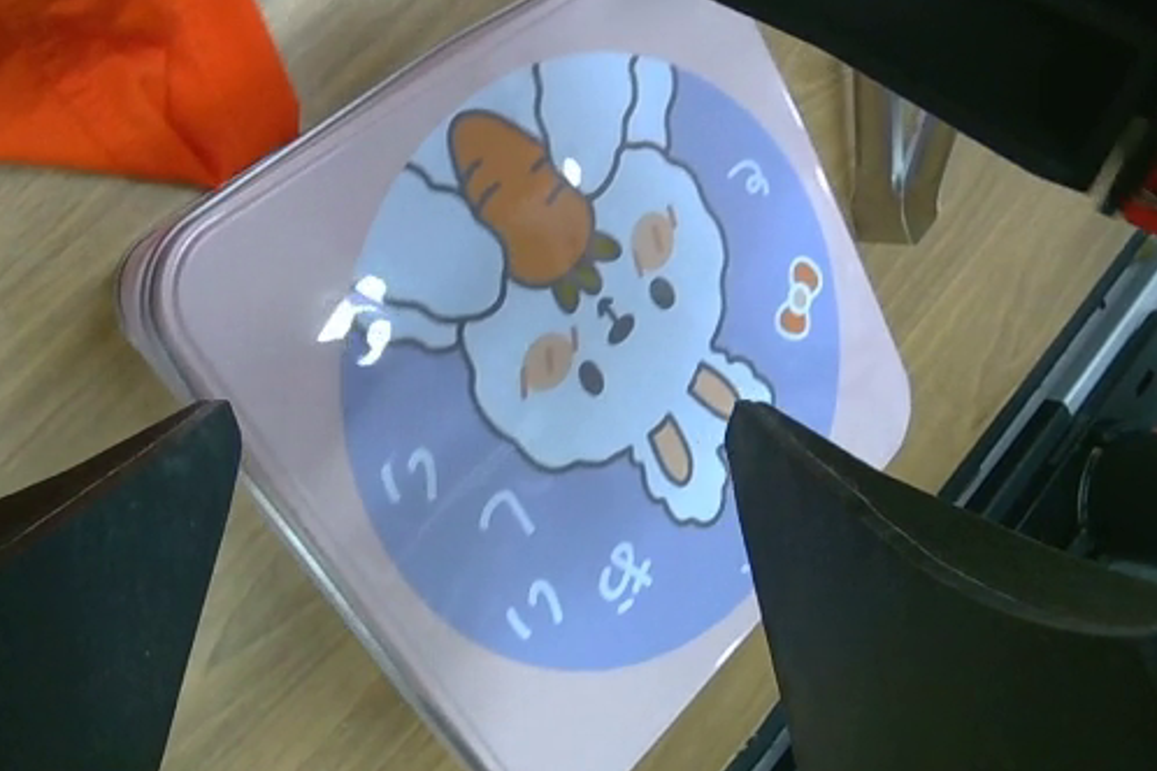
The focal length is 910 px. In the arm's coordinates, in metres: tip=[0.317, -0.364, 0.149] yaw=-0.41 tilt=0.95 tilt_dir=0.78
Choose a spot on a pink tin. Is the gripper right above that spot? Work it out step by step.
Pink tin: pixel (482, 316)
Spot straight below the gripper: (361, 385)
Gap right in the picture ~ 0.029 m
Gap up in the picture ~ 0.015 m
Picture right, in the arm's axes = (cos(yaw), sin(yaw)) = (cos(-0.41), sin(-0.41)) = (0.917, -0.399)
Picture up, in the arm's axes = (-sin(yaw), cos(yaw)) = (0.399, 0.917)
Move = gap right * picture right + gap up * picture up = 0.029 * (0.917, -0.399) + 0.015 * (0.399, 0.917) = (0.033, 0.002) m
Target = tip + move = (0.317, -0.364) + (0.033, 0.002) = (0.350, -0.362) m
Length of the move = sqrt(0.033**2 + 0.002**2) = 0.033 m
Lined up (within 0.02 m)? 0.033 >= 0.02, so no
